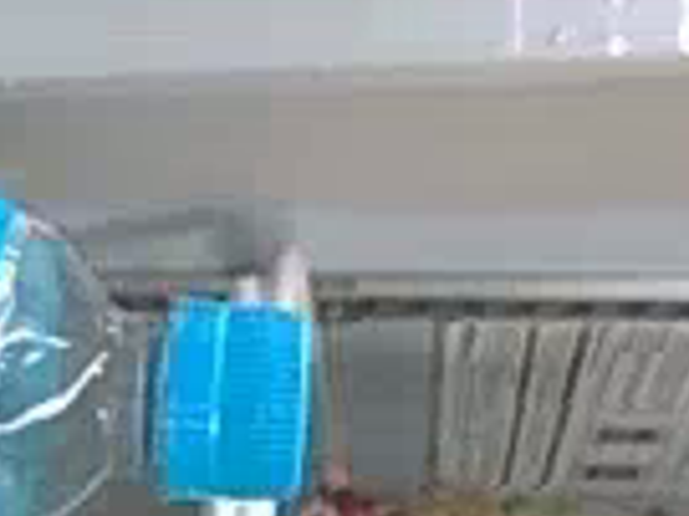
How far back from the lens is the spot at pixel 548,252?
Options: 0.296 metres | 0.099 metres | 0.171 metres | 0.511 metres
0.296 metres

What distance separates the spot at pixel 436,513 from the spot at pixel 170,150?
Options: 0.107 metres | 0.063 metres | 0.306 metres | 0.181 metres
0.107 metres

closer one? the spot at pixel 170,150 / the spot at pixel 671,385
Options: the spot at pixel 671,385 | the spot at pixel 170,150
the spot at pixel 170,150

Estimate how far from the lens the spot at pixel 12,401 is.
Options: 0.071 metres | 0.149 metres
0.149 metres

How far are the spot at pixel 671,385 and the spot at pixel 492,288 from each other?
Options: 0.394 metres | 0.037 metres | 0.179 metres | 0.081 metres
0.081 metres

